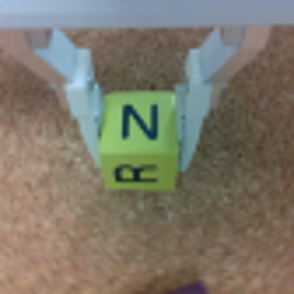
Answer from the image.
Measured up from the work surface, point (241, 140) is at 0 centimetres.
